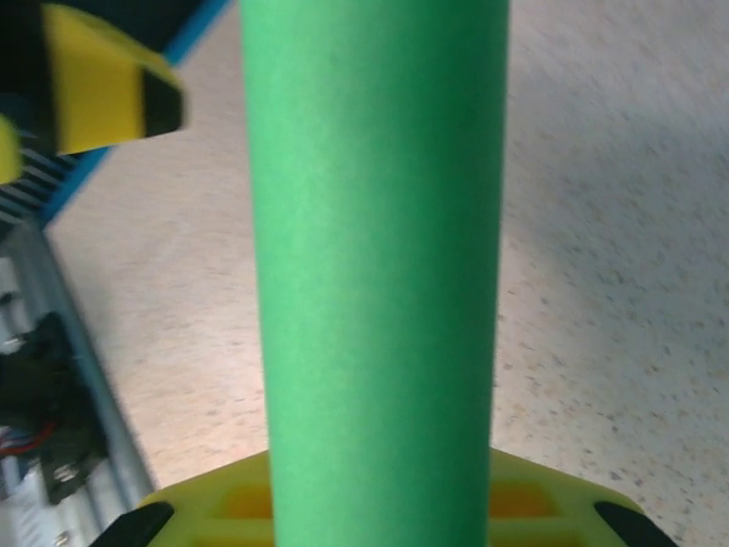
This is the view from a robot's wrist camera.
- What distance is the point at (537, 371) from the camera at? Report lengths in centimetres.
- 25.4 cm
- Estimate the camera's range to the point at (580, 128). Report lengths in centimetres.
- 29.3 cm
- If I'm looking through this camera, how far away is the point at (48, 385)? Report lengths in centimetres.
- 41.8 cm
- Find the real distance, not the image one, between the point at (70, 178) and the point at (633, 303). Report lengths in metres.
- 0.692 m
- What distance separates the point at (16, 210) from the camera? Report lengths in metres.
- 0.646 m
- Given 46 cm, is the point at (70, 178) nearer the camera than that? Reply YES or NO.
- NO
